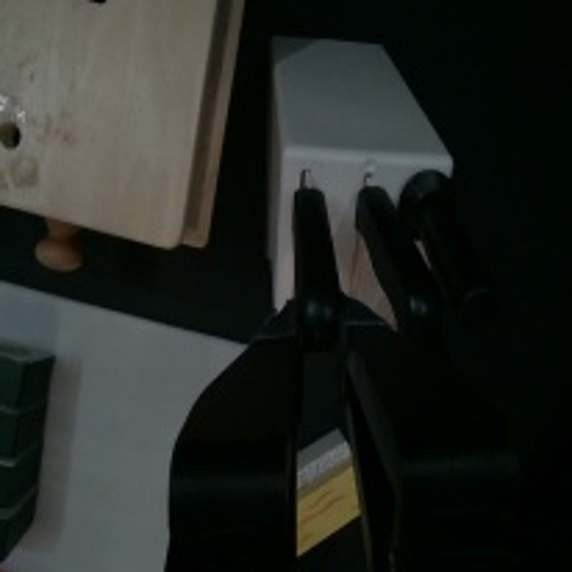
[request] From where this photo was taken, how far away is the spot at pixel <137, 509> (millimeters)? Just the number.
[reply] 312
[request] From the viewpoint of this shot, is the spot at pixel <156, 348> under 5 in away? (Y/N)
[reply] N
